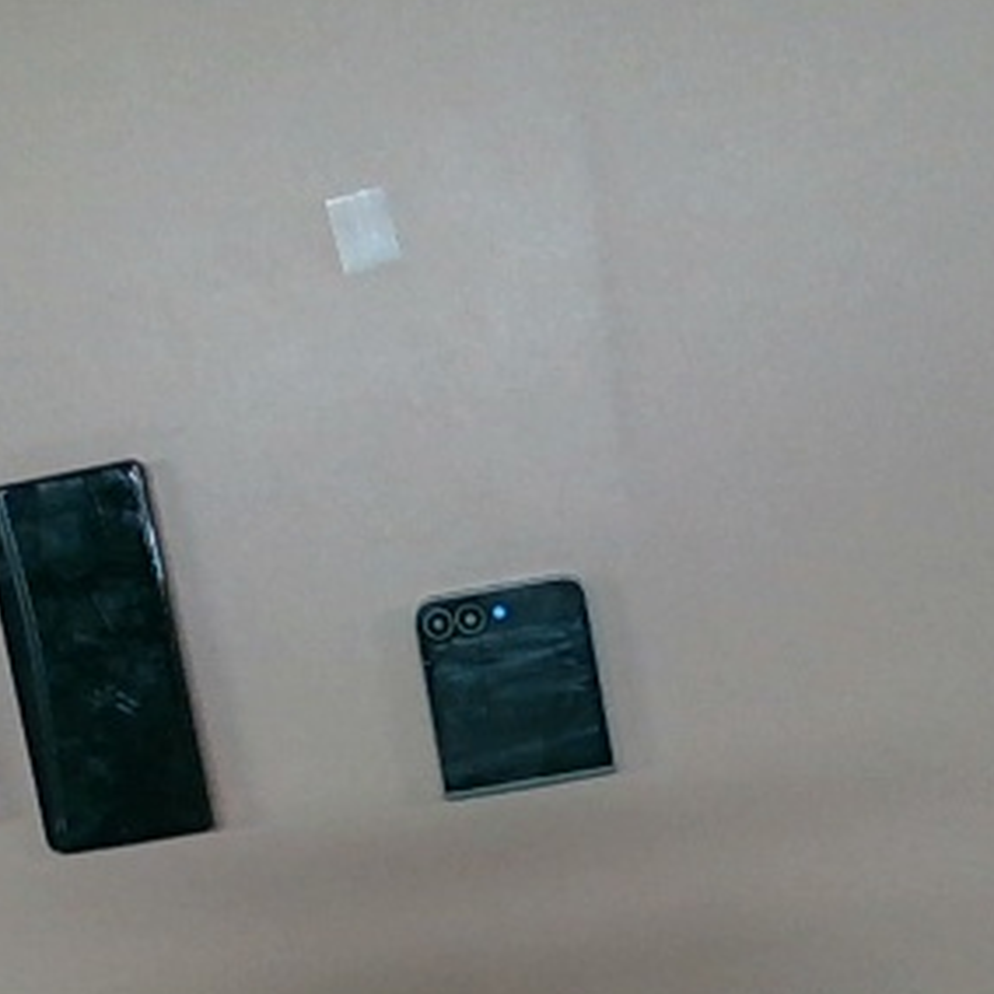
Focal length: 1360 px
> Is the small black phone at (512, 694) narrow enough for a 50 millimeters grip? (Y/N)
N
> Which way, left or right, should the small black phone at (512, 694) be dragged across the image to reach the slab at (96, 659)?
Left
